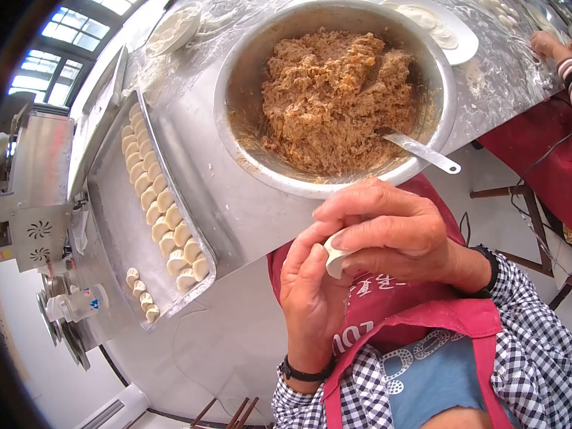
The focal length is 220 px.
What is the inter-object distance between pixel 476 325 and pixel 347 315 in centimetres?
16.4

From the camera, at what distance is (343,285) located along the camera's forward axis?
8.08 inches

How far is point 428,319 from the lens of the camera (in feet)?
0.460

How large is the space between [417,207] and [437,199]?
10.00 inches

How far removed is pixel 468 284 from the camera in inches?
6.37

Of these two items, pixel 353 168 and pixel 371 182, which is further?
pixel 353 168

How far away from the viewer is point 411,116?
230 millimetres

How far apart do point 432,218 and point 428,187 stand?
0.256 m

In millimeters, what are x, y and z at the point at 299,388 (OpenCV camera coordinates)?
(8, 228, 222)

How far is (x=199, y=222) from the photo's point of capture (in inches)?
14.12

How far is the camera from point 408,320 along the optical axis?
14.8cm

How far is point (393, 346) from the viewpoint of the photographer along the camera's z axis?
0.628 feet

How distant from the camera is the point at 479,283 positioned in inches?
6.35

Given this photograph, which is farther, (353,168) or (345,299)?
(353,168)

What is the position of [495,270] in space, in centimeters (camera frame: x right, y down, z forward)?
(24.5, 6.6, 16.3)

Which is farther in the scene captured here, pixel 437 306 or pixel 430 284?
pixel 430 284

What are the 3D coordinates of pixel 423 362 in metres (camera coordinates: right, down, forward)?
(0.130, 0.147, 0.147)

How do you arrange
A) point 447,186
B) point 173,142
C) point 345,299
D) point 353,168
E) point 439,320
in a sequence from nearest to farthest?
point 439,320
point 345,299
point 353,168
point 173,142
point 447,186

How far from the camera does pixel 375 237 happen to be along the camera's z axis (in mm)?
135

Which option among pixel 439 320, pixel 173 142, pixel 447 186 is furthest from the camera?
pixel 447 186

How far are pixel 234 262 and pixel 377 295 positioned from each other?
0.726 feet

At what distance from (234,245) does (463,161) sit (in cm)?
90.3
